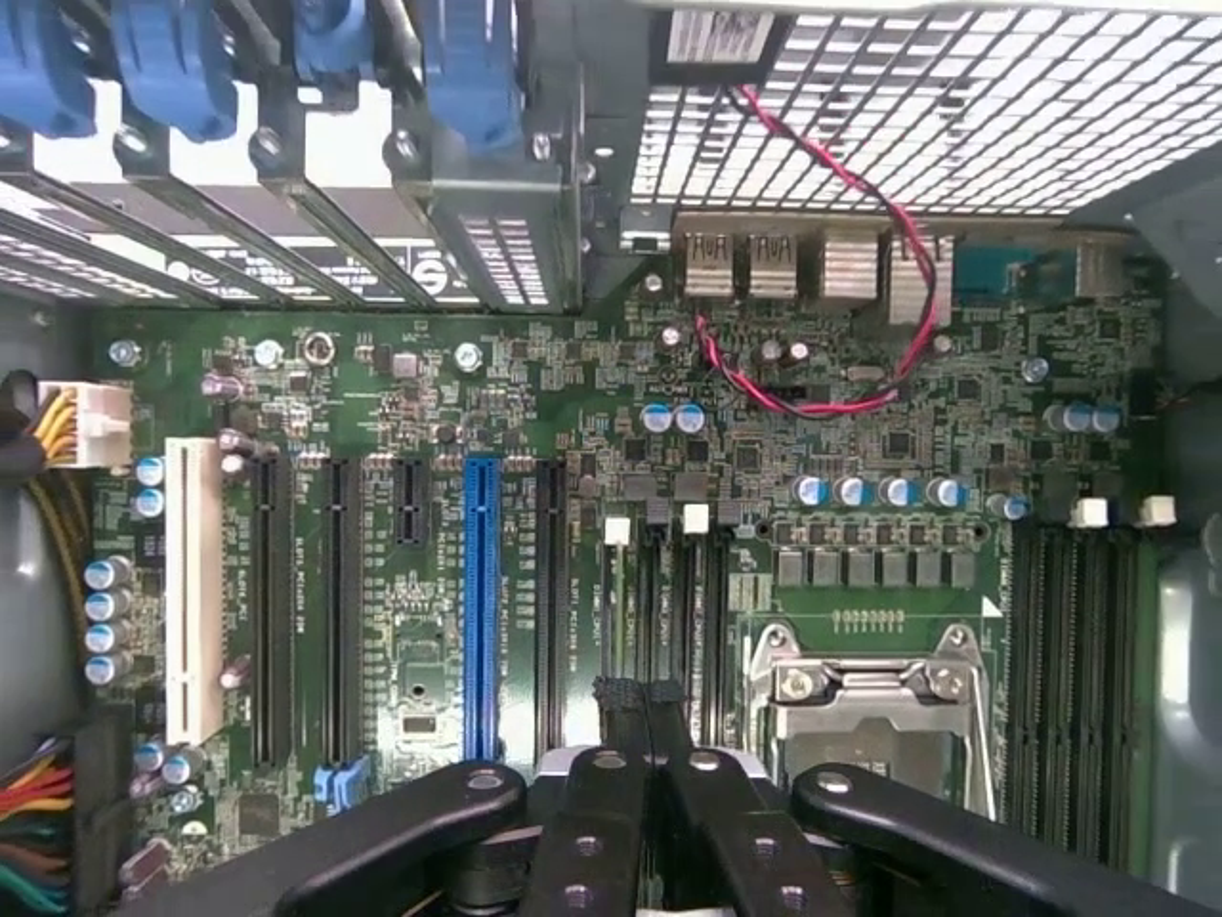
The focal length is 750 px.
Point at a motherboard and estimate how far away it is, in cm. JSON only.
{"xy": [485, 514], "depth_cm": 21.4}
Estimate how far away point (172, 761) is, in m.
0.214
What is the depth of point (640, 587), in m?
0.223
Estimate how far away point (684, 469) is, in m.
0.224
